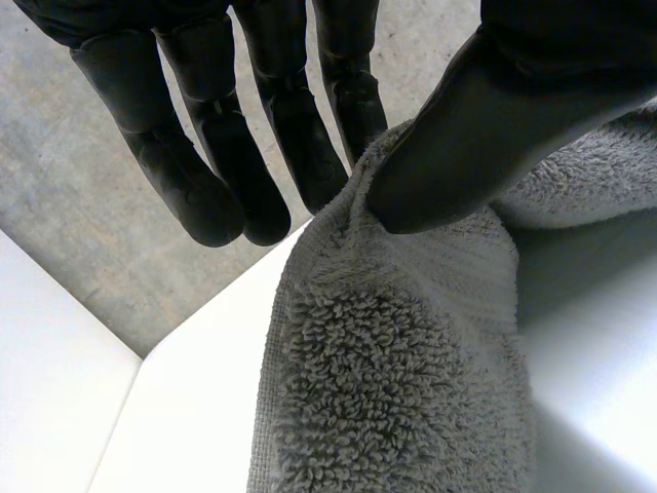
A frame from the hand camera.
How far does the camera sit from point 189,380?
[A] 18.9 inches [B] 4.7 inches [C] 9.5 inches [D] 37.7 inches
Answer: A
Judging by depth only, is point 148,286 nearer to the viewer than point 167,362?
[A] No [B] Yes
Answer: A
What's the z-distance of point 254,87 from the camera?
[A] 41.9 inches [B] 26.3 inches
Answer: B
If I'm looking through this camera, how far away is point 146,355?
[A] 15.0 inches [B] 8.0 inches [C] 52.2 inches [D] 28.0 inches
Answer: D
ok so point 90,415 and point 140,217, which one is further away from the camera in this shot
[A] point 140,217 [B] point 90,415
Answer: A
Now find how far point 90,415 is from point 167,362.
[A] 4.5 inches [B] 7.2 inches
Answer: A
